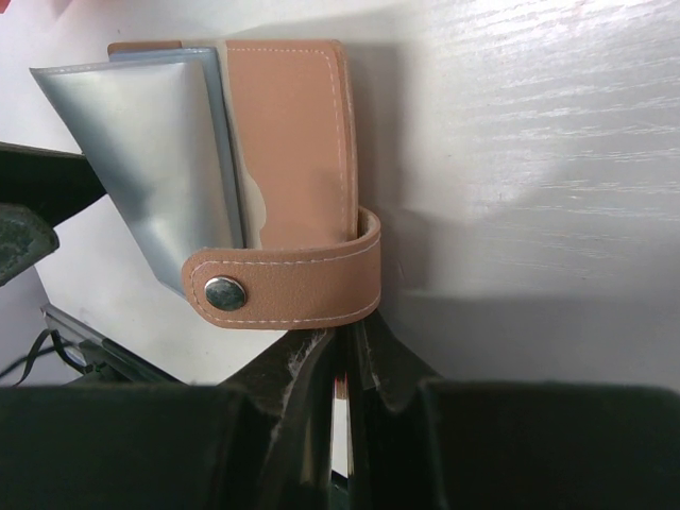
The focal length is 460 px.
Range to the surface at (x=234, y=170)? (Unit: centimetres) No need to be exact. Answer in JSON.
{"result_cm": 17}
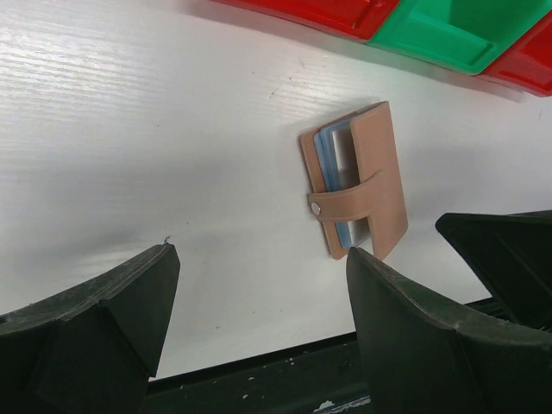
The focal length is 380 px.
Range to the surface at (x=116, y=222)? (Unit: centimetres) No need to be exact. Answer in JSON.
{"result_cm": 22}
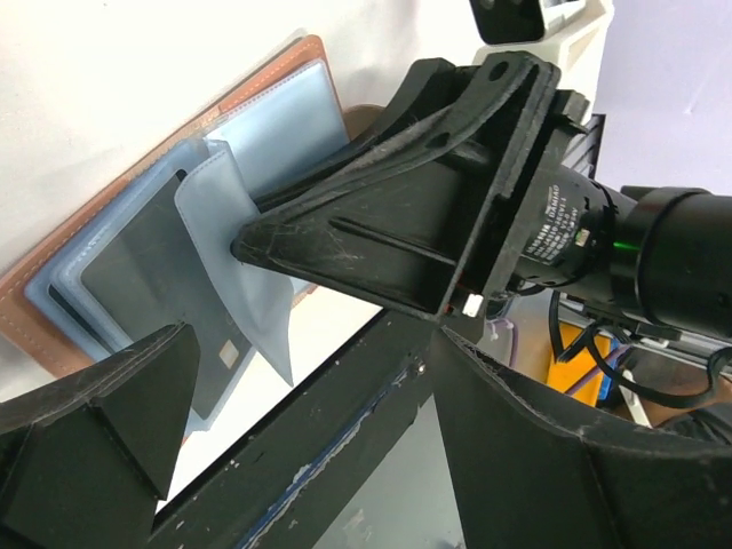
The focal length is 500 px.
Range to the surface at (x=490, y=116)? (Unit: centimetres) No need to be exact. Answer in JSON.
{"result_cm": 18}
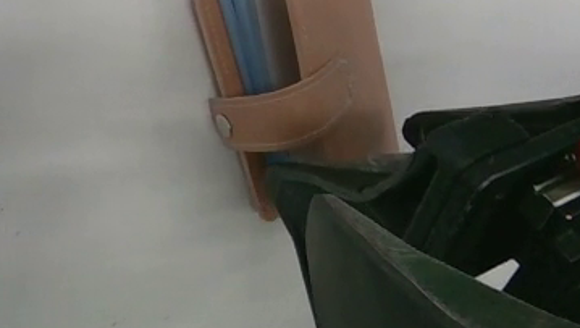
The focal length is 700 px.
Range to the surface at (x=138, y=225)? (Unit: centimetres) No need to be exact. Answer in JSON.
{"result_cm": 27}
